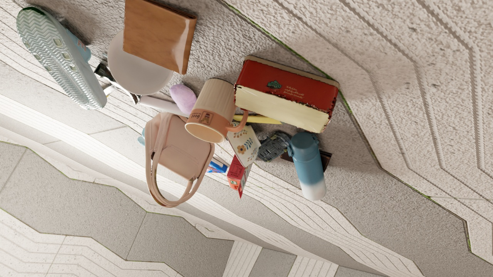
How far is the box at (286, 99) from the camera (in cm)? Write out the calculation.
Opposite edges: (237, 78), (333, 110)
Physical size across the view: about 17.3 cm
Size in the image = sqrt((333 - 237)^2 + (110 - 78)^2) = 101 px
Focal length: about 350 px
Depth = focal length * physical size / size in the image = 350 * 17.3 / 101 = 60.0 cm
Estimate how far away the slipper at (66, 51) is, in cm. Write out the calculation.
Opposite edges: (21, 9), (105, 104)
Physical size across the view: about 26.9 cm
Size in the image = sqrt((105 - 21)^2 + (104 - 9)^2) = 127 px
Depth = focal length * physical size / size in the image = 350 * 26.9 / 127 = 74.1 cm
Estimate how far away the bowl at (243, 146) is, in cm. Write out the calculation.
Opposite edges: (228, 131), (247, 166)
Physical size across the view: about 9.4 cm
Size in the image = sqrt((247 - 228)^2 + (166 - 131)^2) = 40 px
Depth = focal length * physical size / size in the image = 350 * 9.4 / 40 = 82.2 cm
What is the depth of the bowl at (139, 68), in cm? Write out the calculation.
Opposite edges: (110, 41), (165, 86)
Physical size across the view: about 12.7 cm
Size in the image = sqrt((165 - 110)^2 + (86 - 41)^2) = 71 px
Depth = focal length * physical size / size in the image = 350 * 12.7 / 71 = 62.6 cm
